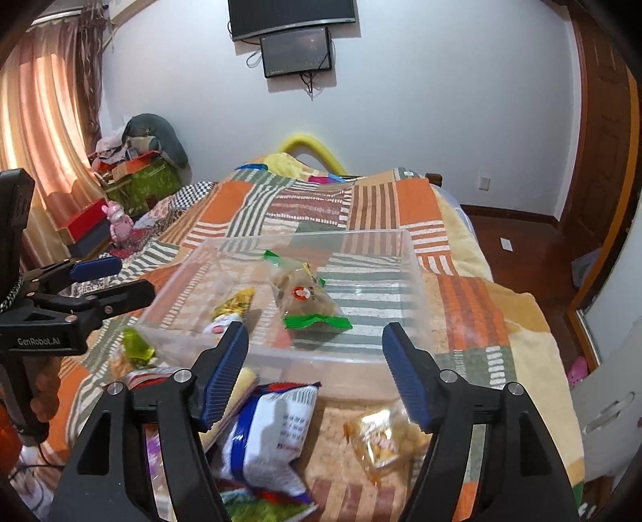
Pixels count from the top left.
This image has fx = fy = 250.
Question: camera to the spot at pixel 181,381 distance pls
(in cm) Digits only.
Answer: 6.7

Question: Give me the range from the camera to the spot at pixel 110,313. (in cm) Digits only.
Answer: 10.7

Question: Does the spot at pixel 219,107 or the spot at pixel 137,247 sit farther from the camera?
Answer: spot at pixel 219,107

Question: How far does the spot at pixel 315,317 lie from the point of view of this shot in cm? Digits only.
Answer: 22.3

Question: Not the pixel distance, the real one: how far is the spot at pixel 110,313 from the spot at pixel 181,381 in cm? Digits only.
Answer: 8.7

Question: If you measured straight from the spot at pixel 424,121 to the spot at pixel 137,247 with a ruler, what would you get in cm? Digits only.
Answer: 165.4

